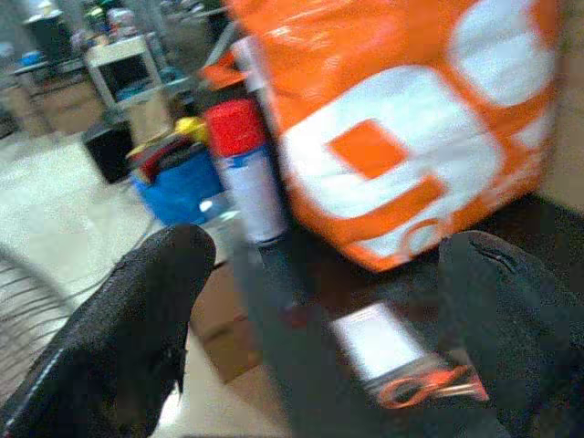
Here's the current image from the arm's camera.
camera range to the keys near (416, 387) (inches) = 13.1
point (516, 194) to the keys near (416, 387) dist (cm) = 27.3
